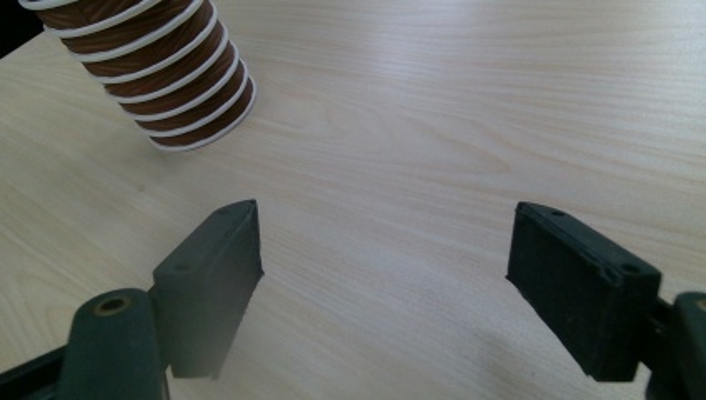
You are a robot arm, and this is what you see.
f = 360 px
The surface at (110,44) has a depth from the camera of 18.7 cm.
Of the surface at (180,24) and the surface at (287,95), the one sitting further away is the surface at (287,95).
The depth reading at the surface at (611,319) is 6.7 cm.
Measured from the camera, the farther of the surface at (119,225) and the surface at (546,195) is the surface at (119,225).
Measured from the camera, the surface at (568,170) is 16.9 cm away.
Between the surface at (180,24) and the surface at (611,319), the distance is 22.6 cm.
